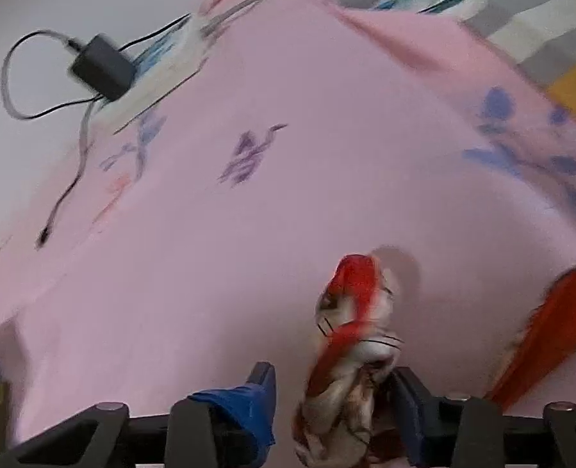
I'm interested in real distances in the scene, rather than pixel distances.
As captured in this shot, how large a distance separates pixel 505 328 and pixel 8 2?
2.076ft

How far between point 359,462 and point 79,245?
37.3cm

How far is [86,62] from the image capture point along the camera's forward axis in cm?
44.5

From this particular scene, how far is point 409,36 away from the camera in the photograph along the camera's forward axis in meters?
0.36

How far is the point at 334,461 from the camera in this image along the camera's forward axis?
0.12m

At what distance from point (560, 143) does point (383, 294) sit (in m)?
0.20

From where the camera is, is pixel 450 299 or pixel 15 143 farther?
pixel 15 143

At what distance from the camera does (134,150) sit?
46.0 centimetres

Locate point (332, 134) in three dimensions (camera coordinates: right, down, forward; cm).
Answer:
(2.4, -5.5, 26.0)

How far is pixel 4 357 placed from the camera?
1.397 ft

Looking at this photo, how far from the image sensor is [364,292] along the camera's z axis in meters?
0.15

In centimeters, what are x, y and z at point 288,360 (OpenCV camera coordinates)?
(-0.1, 5.3, 19.7)

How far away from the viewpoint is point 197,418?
0.09 metres

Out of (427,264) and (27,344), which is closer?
(427,264)

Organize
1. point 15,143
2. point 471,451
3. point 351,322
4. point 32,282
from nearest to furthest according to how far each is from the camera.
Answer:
point 471,451
point 351,322
point 32,282
point 15,143

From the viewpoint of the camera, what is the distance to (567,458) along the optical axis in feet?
0.20

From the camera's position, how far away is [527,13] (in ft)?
1.15

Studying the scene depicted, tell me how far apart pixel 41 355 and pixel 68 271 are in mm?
83

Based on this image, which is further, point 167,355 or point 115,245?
point 115,245

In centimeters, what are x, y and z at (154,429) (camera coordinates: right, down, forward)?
(-2.7, 3.8, 8.7)

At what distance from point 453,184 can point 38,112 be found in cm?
58.6

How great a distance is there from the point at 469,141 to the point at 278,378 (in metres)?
0.14

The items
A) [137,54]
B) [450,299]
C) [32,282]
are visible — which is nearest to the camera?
[450,299]
